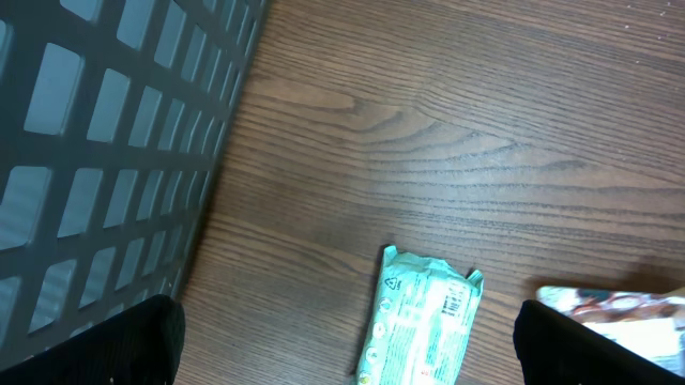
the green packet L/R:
Right
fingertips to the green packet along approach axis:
127 millimetres
